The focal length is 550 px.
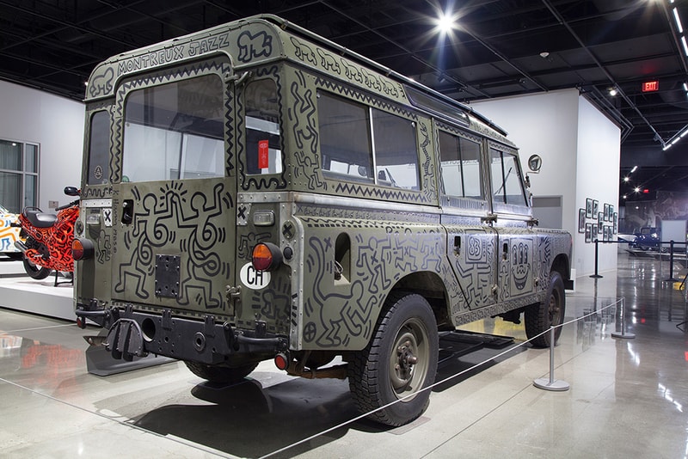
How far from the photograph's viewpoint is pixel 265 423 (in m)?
3.84

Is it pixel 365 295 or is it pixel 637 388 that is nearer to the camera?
pixel 365 295

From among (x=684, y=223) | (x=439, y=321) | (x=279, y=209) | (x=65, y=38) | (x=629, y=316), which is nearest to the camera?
(x=279, y=209)

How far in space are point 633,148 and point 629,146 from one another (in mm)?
184

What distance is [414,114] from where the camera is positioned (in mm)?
4246

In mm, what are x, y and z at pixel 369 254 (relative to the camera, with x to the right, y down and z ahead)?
(158, 158, 3406)

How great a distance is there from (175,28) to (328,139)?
34.9ft

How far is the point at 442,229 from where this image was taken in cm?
427

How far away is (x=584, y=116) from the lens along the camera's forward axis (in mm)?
15453

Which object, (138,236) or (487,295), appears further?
(487,295)

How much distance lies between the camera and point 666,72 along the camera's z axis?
1454cm

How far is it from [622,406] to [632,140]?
25639 mm

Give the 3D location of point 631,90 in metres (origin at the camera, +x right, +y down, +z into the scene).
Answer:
(8.84, -4.27, 16.83)

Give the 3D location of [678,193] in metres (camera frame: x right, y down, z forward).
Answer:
(23.56, -2.51, 38.53)

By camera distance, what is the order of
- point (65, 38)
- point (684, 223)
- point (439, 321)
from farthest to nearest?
point (684, 223)
point (65, 38)
point (439, 321)

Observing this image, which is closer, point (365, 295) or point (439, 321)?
point (365, 295)

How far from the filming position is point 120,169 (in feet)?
12.6

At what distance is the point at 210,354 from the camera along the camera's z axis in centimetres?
319

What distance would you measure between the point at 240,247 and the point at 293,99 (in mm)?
904

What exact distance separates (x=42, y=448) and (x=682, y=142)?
2922 centimetres

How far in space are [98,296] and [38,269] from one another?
290 inches

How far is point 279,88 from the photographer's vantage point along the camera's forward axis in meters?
3.09

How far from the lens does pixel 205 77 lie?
3.44 m
